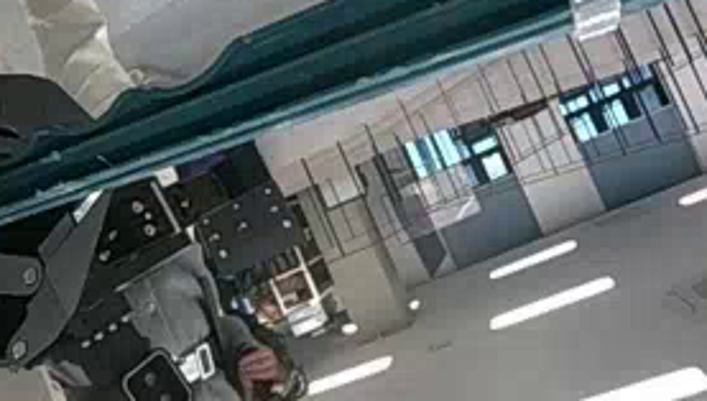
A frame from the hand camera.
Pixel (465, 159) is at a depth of 302.7 in.
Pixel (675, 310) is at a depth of 155.8 in.
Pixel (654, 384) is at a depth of 124.4 in.
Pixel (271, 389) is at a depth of 45.8 in.
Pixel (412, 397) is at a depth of 181.6 in.
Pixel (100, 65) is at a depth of 47.7 in.
